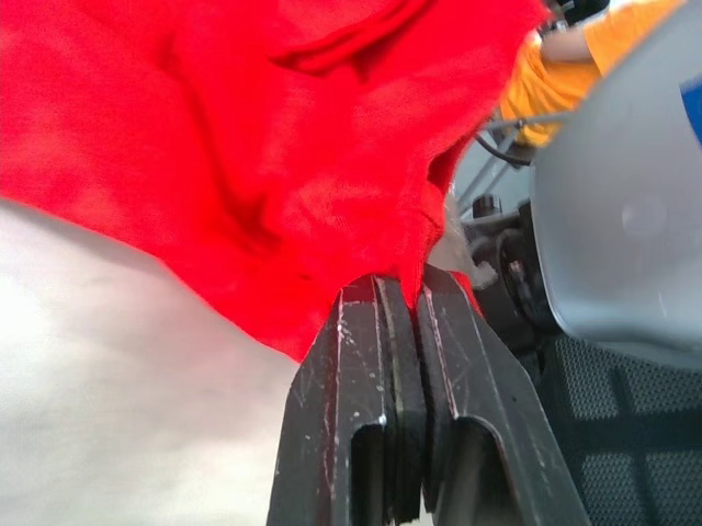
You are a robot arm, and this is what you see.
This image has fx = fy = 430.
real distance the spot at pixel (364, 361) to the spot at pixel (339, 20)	11cm.
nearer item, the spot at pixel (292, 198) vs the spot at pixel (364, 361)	The spot at pixel (364, 361).
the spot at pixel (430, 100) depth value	10cm.
